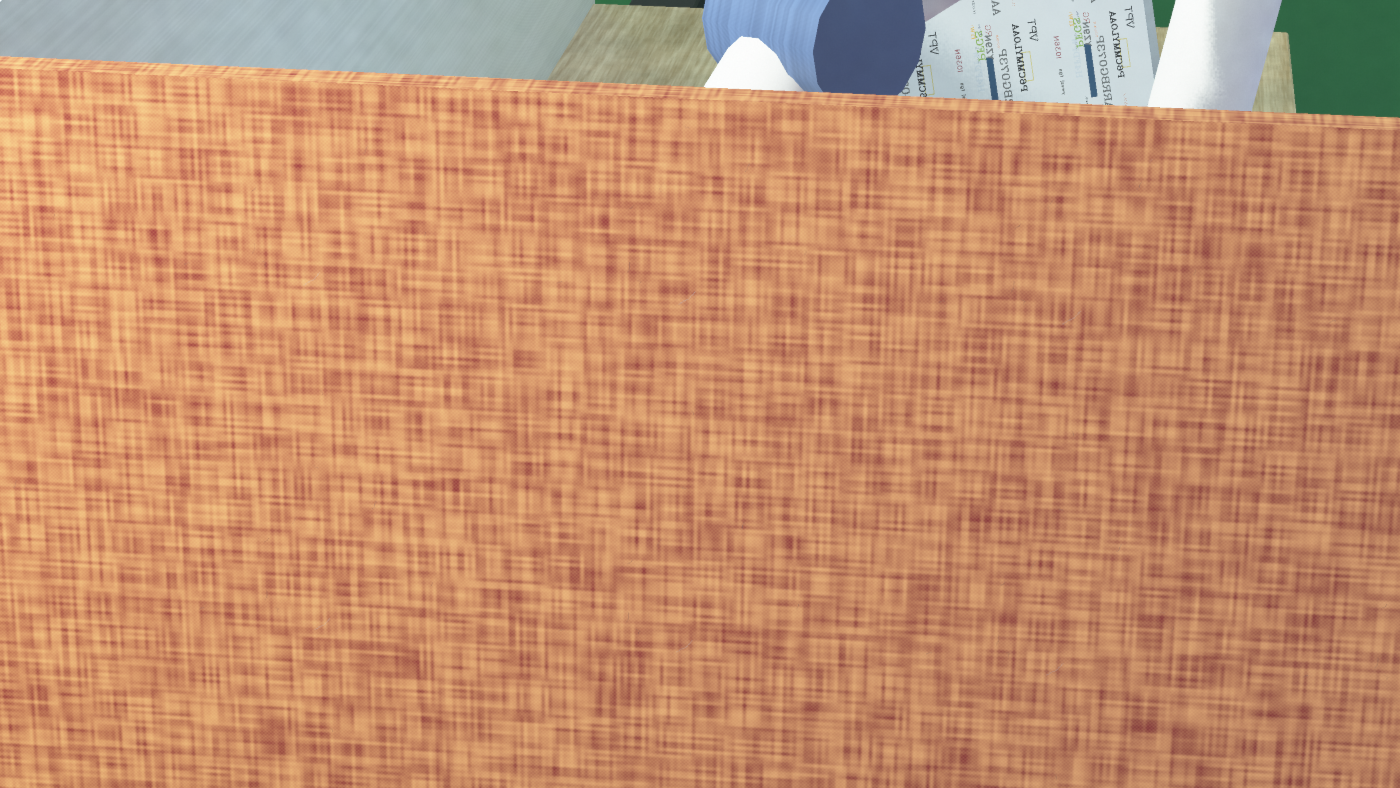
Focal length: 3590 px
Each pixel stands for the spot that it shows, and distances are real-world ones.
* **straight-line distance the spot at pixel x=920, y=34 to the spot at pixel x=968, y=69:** 1.0 m
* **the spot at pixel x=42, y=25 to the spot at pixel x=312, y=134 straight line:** 0.2 m
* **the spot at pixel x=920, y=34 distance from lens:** 1.9 m
